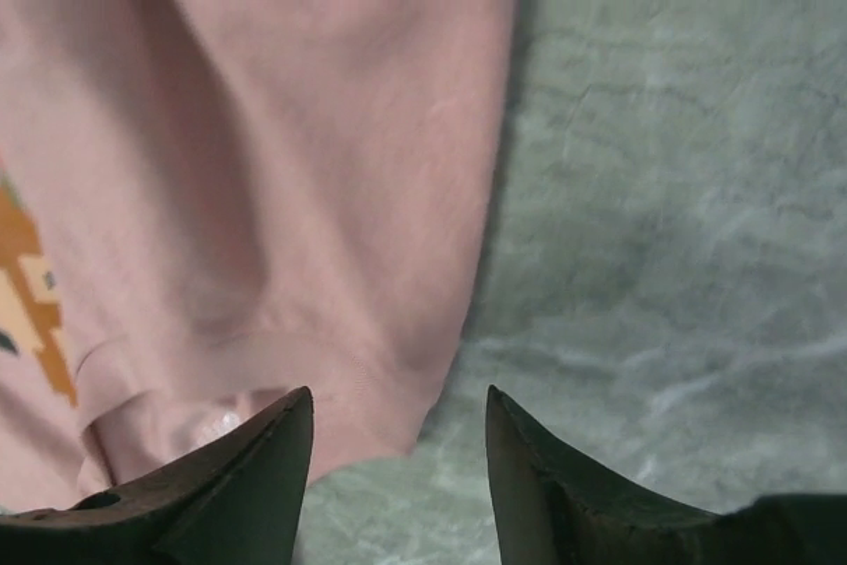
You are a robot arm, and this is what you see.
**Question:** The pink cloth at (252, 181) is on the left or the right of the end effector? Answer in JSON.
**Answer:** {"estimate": "left"}

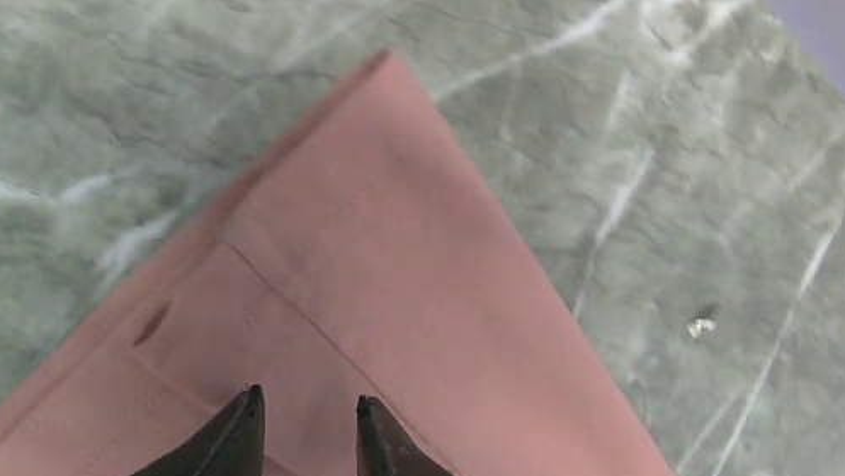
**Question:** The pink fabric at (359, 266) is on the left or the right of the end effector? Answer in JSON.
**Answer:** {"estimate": "right"}

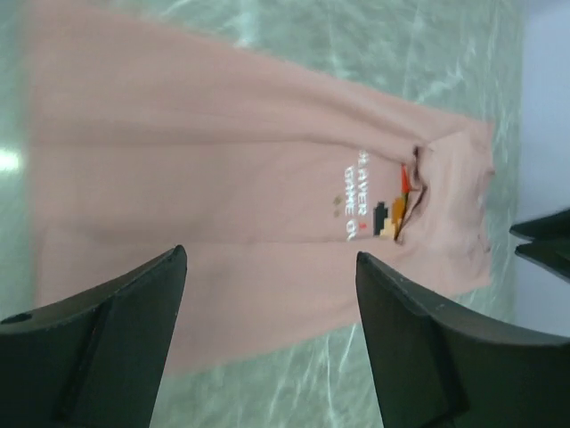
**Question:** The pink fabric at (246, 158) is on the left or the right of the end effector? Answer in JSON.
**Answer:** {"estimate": "left"}

